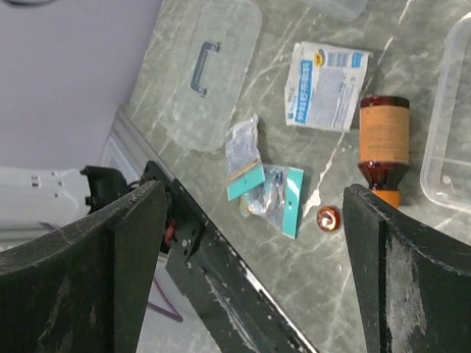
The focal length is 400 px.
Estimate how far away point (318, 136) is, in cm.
44.7
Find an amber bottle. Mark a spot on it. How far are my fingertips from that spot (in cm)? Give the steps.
Where the fingertips would meet: at (261, 186), depth: about 14.9 cm
Amber bottle: at (382, 164), depth: about 34.2 cm
Ahead = object depth - fingertip depth = 34.2 - 14.9 = 19.3 cm
Right of the fingertips: about 10.0 cm
Down from the fingertips: about 0.3 cm
Distance = sqrt(ahead^2 + right^2 + down^2) = sqrt(19.3^2 + 10.0^2 + 0.3^2) = 21.7 cm
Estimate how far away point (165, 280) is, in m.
0.630
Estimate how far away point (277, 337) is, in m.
0.454
